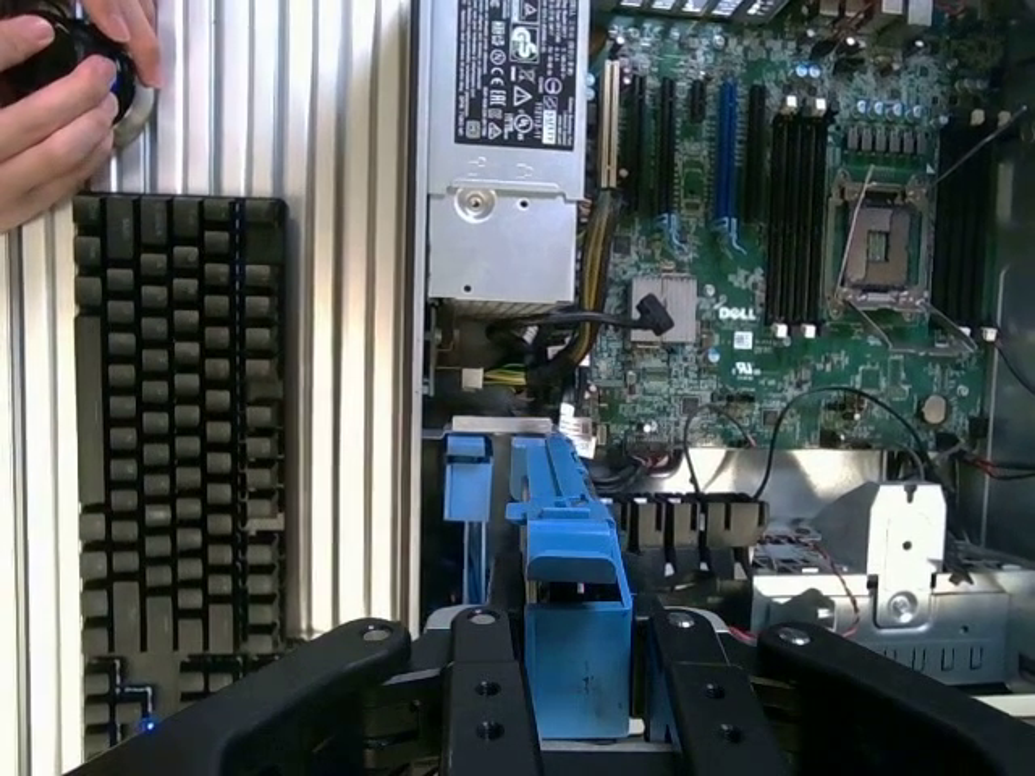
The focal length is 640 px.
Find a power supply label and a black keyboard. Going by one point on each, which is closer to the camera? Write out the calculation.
Power supply label: pixel (515, 44), depth ≈ 26.4 cm
Black keyboard: pixel (181, 274), depth ≈ 38.4 cm
Depths: 26.4 < 38.4
Closer to the camera: power supply label
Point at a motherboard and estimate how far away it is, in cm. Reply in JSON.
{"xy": [806, 243], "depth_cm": 43.8}
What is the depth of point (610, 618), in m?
0.116
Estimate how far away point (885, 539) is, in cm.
37.2
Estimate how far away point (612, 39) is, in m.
0.416
